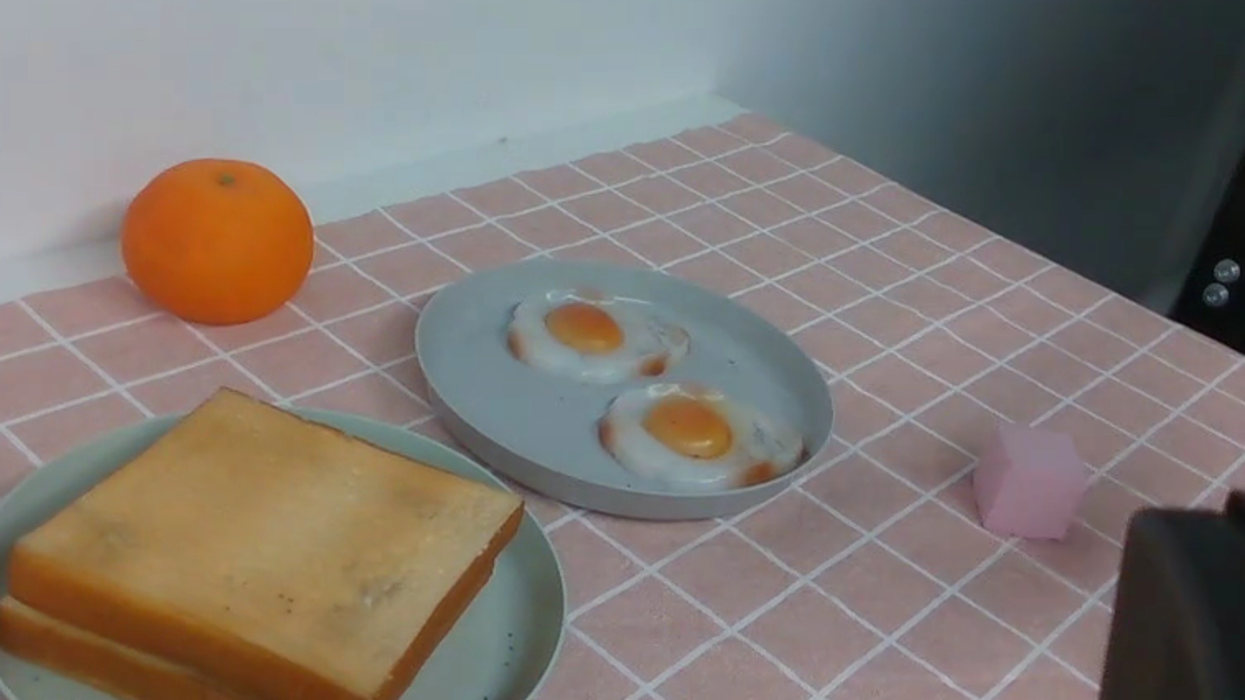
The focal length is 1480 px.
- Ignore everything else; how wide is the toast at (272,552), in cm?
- 11.7 cm
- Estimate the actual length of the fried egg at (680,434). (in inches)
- 3.5 in
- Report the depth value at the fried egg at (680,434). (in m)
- 0.619 m
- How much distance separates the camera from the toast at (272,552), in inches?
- 17.8 in
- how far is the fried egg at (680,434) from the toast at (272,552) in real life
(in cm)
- 21.1 cm
